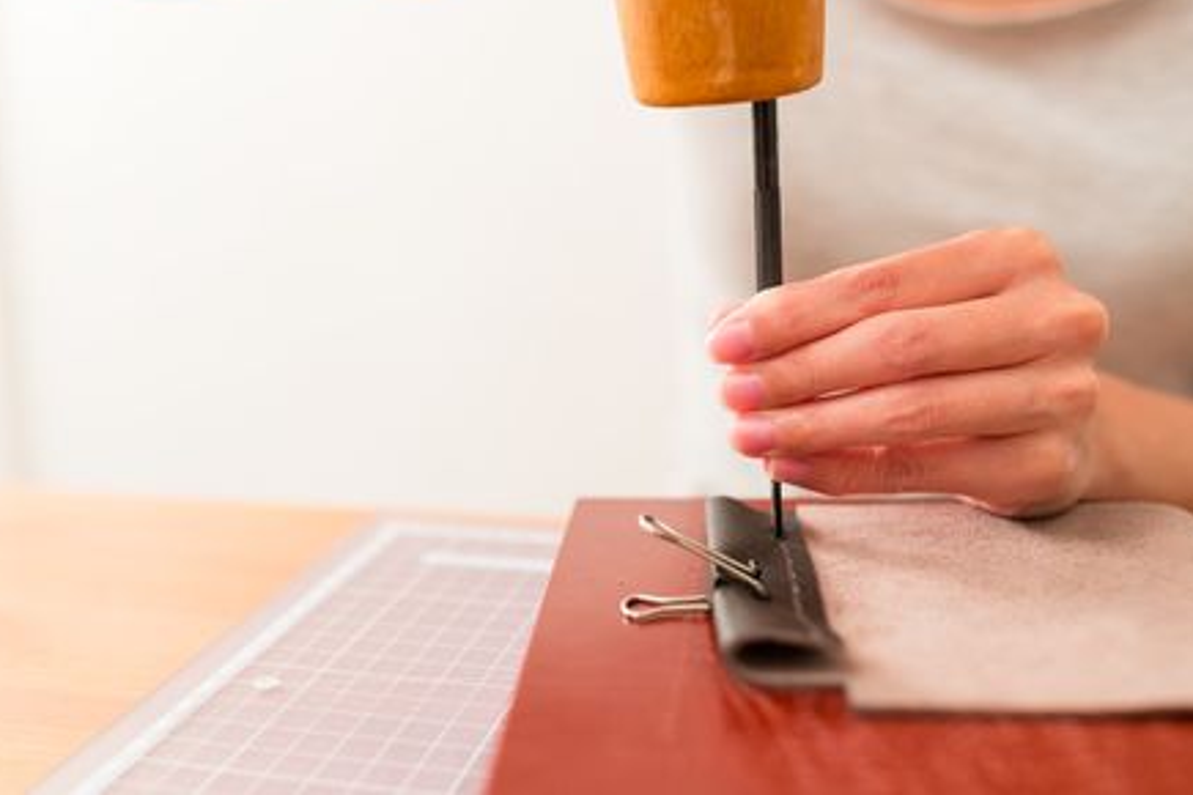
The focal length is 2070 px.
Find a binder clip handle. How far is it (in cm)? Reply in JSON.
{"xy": [708, 555], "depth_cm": 56.0}
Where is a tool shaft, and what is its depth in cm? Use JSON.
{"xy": [769, 226], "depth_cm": 55.8}
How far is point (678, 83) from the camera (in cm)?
53.2
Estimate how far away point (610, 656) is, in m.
0.53
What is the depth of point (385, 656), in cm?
62.0
